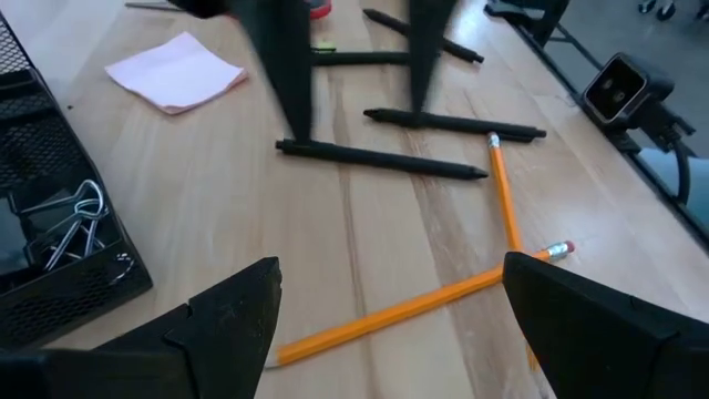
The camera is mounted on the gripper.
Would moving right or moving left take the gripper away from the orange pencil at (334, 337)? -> right
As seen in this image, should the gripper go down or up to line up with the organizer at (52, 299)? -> down
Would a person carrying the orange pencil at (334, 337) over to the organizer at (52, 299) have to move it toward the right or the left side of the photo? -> left
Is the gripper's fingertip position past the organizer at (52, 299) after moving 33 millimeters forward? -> Yes
